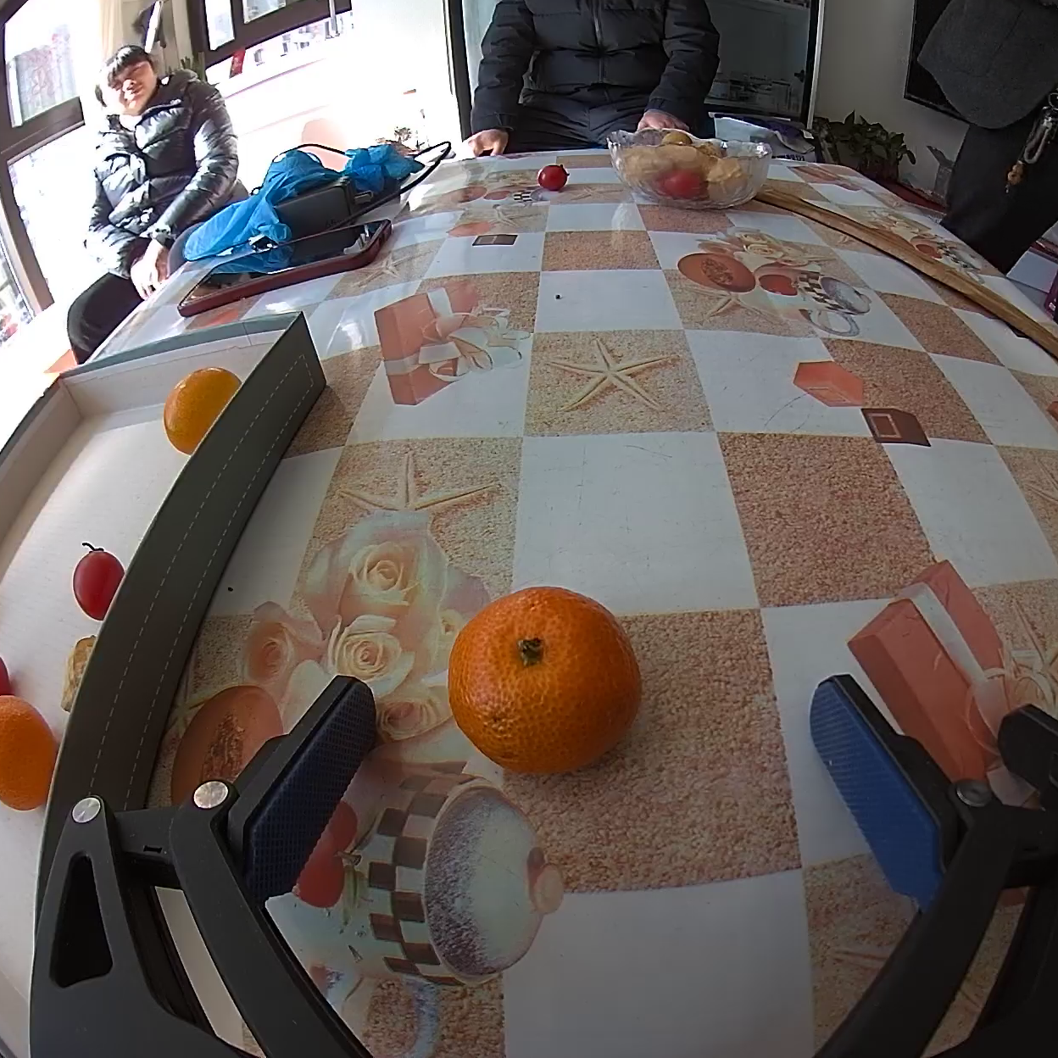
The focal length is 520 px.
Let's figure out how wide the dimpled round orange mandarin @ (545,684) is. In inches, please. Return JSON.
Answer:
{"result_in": 1.4}
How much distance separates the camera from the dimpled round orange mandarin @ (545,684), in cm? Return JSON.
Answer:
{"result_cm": 8.8}
